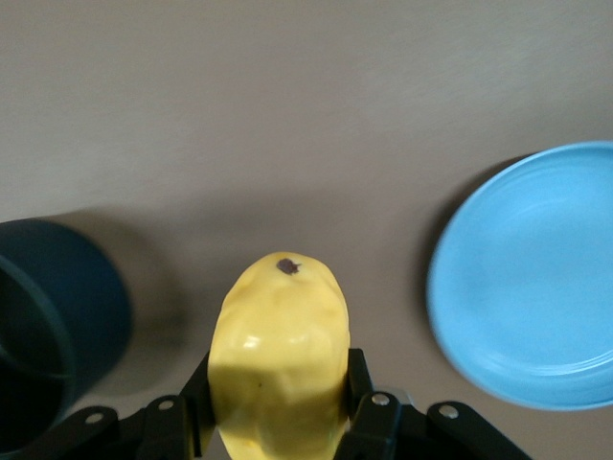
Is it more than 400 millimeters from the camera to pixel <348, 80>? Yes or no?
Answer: no
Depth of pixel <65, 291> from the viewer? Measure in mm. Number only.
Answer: 258
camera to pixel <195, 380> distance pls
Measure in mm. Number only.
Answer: 131
